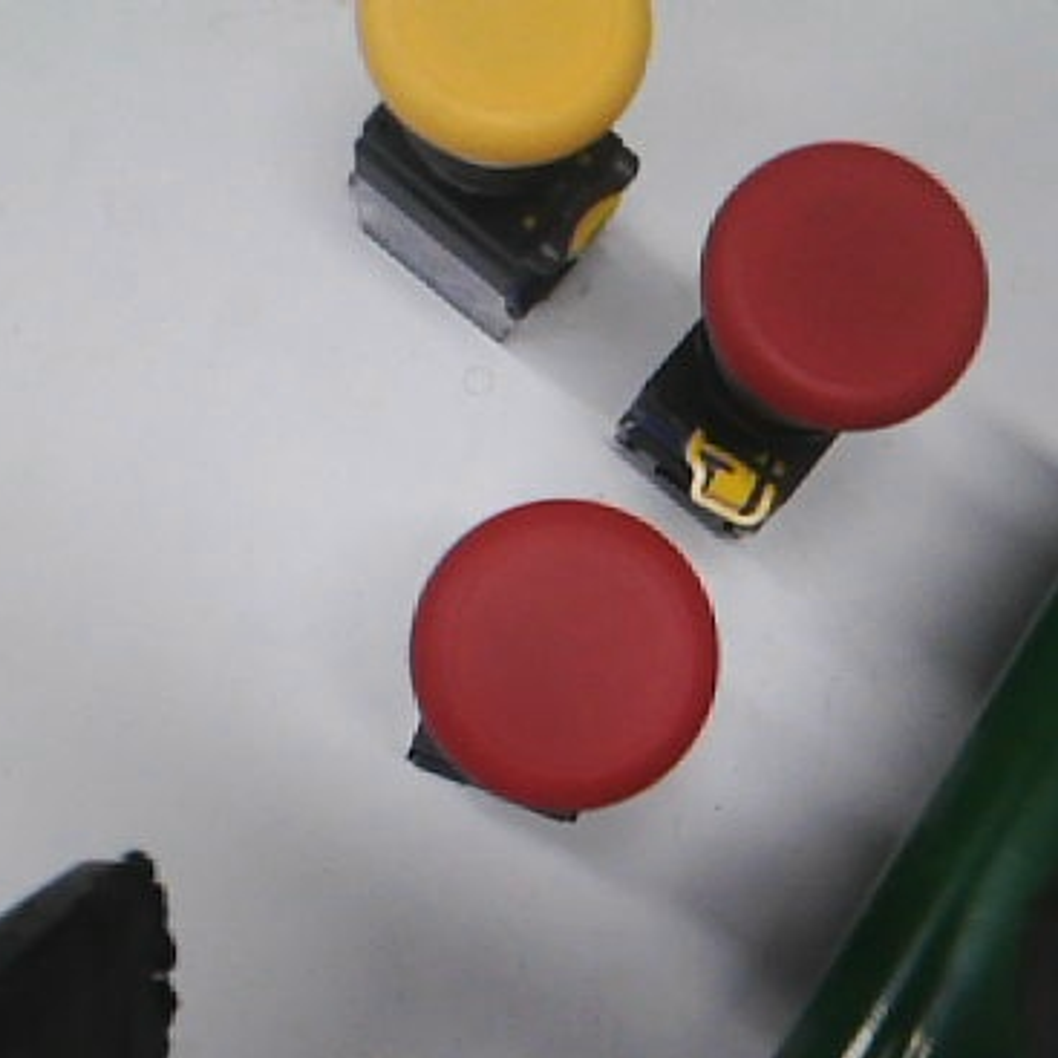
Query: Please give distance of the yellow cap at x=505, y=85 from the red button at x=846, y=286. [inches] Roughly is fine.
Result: 2 inches
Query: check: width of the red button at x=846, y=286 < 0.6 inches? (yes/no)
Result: No
